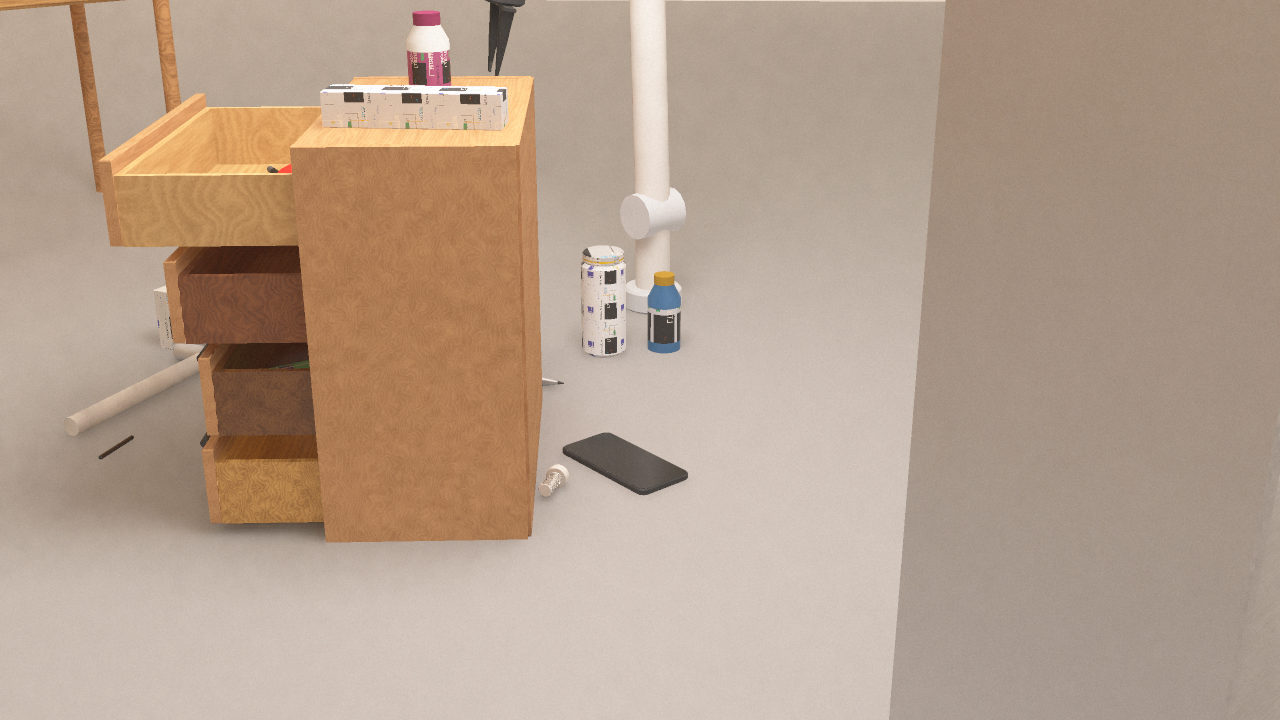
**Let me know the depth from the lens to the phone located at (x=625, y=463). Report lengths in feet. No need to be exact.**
Looks like 5 feet.

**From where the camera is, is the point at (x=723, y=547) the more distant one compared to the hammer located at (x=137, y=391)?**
No.

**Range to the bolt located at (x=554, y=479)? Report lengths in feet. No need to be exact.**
5 feet or so.

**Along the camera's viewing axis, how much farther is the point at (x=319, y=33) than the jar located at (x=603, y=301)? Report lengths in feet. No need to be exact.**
Estimated 10 feet.

